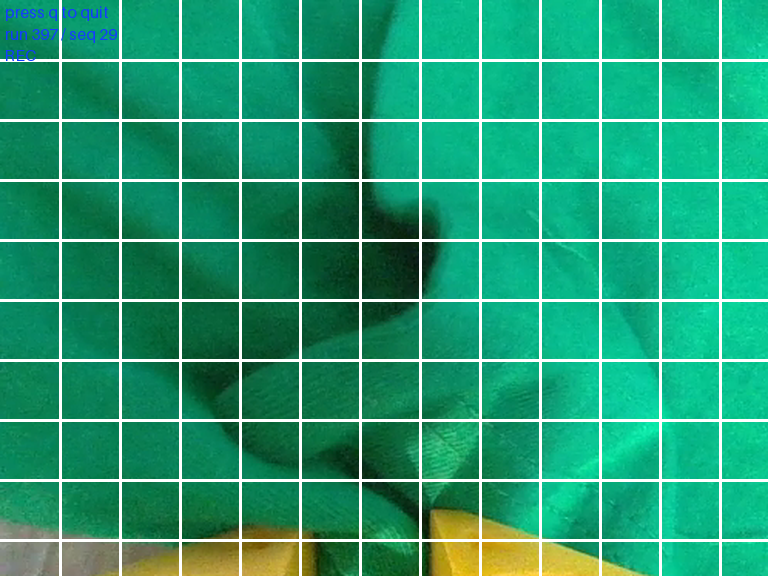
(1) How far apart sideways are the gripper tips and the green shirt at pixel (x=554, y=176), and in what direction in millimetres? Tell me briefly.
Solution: 33 mm right.
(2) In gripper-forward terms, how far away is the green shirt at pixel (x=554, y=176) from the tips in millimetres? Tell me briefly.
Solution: About 39 mm, forward only.
